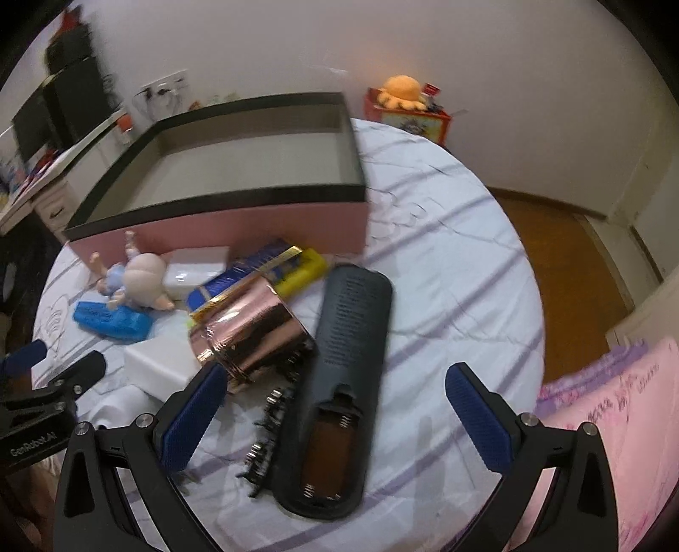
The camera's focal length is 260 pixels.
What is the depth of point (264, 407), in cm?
13.3
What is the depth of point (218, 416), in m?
0.129
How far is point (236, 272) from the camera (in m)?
0.151
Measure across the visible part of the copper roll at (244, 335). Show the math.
Actual span: about 4.0 cm
Edges: (222, 304), (269, 369)
Span in the image = sqrt((269 - 222)^2 + (369 - 304)^2) = 80 px
